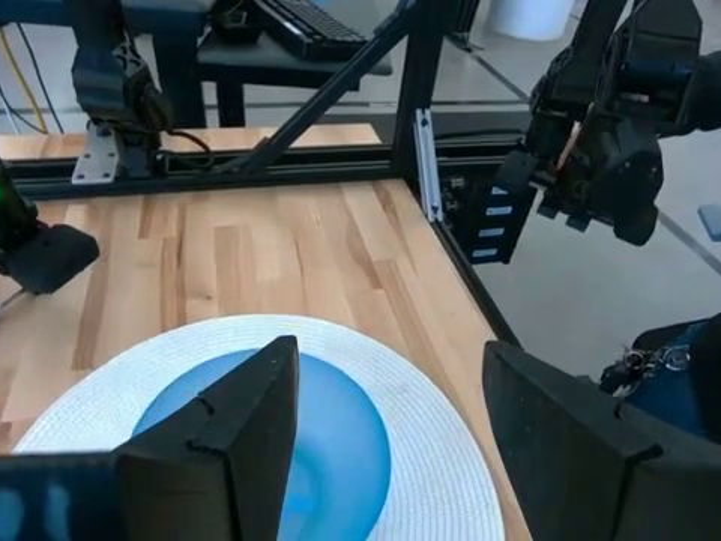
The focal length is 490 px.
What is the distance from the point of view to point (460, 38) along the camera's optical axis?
13.875 feet

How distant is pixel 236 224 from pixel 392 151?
0.255 meters

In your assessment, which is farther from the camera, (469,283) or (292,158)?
(292,158)

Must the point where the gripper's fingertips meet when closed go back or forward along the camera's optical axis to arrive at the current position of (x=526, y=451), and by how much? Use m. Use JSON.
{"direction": "back", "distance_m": 0.024}

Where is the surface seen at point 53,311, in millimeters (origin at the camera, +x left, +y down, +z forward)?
(307, 41, 478)

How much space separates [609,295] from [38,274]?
6.346ft

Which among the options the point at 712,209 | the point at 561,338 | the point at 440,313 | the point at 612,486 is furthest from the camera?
the point at 561,338

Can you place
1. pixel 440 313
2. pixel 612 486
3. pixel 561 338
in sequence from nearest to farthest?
pixel 612 486
pixel 440 313
pixel 561 338

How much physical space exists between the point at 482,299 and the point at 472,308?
21 millimetres

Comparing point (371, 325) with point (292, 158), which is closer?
point (371, 325)

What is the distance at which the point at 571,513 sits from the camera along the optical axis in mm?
72

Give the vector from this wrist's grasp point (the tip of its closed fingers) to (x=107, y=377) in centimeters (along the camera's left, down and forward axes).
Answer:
(23.2, 7.5, 31.4)

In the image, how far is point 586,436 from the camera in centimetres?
6.8

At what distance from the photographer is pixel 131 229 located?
588 mm

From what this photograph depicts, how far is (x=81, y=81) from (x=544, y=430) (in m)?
0.597

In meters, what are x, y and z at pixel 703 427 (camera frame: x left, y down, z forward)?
(-0.518, 0.237, 0.733)

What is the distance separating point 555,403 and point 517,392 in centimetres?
1.3

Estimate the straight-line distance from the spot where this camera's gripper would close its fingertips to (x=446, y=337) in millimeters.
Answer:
408

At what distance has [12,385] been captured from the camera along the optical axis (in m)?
0.411

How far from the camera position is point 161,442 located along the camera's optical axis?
0.061 metres

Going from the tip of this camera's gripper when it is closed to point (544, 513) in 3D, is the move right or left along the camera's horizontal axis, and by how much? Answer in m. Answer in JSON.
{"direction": "right", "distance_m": 0.022}

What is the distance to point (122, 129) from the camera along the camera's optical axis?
23.28 inches

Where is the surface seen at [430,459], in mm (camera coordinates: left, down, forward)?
(-57, 154, 397)

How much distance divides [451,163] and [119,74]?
480 mm

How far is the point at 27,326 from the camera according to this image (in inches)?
18.11

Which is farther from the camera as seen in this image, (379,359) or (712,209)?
(712,209)

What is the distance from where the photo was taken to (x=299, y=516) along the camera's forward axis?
1.158 ft
